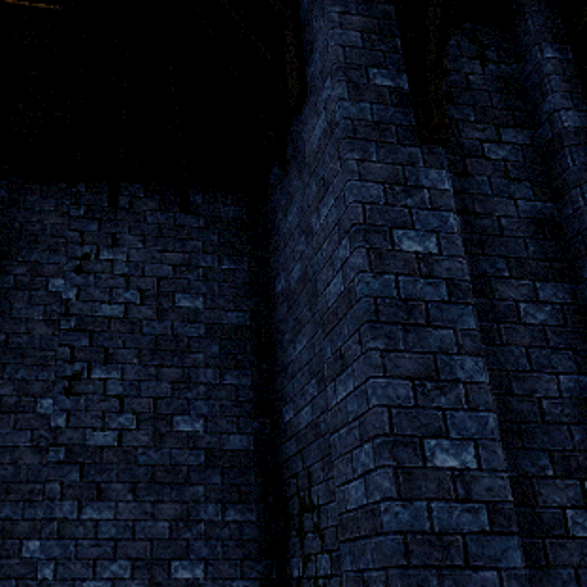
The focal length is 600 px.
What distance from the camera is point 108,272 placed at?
23.6 ft

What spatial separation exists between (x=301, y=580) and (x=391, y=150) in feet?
12.8

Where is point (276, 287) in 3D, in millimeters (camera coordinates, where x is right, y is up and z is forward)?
(-240, 47, 7239)

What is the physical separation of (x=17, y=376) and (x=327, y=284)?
3.78 metres

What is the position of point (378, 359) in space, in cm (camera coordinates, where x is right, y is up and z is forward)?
(51, -43, 392)

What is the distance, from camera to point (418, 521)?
351 cm

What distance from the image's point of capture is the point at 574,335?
4852 mm

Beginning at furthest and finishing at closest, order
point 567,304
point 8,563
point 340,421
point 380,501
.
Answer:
point 8,563, point 567,304, point 340,421, point 380,501

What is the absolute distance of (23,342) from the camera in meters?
6.49

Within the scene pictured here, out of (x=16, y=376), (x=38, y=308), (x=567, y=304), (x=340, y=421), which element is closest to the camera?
(x=340, y=421)

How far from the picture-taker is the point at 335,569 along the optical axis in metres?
4.86

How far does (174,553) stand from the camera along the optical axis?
5.98 meters

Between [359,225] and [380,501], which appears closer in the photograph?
[380,501]

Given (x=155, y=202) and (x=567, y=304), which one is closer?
(x=567, y=304)

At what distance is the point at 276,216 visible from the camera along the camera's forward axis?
24.6 feet

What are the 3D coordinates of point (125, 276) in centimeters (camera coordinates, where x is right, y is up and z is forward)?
(-209, 20, 724)

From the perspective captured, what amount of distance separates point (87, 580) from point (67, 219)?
426 cm

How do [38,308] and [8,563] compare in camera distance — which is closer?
[8,563]

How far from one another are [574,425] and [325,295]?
1946mm

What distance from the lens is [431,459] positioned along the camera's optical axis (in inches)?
146

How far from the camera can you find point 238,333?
736 cm

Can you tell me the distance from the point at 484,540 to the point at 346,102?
3.22 metres

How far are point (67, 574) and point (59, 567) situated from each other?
0.11 meters
